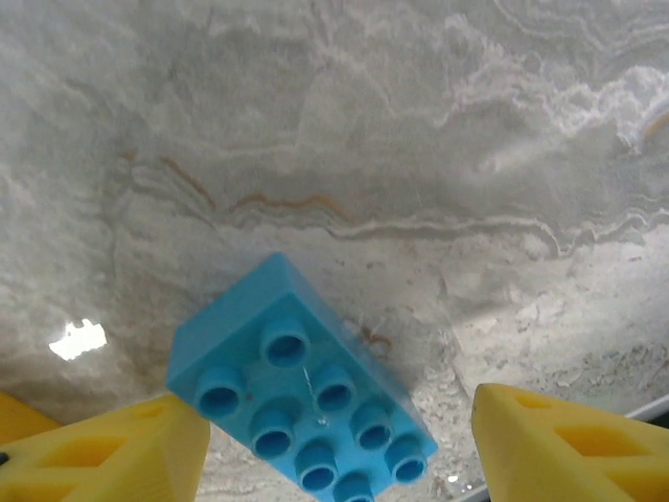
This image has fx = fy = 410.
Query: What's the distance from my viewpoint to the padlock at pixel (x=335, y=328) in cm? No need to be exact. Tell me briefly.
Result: I don't see a padlock.
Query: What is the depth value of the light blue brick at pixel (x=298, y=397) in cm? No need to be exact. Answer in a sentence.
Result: The photo places the light blue brick at pixel (x=298, y=397) at a depth of 9 cm.
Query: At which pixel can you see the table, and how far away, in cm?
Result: (x=314, y=126), 8 cm
